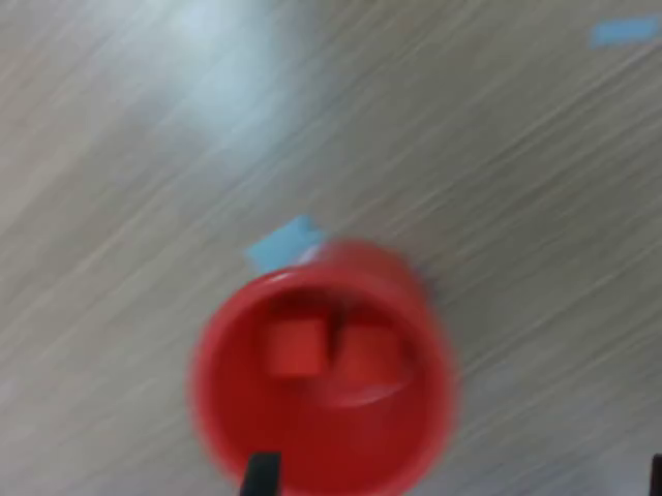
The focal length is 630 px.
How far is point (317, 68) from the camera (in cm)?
26.7
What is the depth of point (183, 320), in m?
0.307
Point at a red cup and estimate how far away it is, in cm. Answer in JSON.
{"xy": [370, 446], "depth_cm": 26.1}
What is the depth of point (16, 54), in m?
0.286
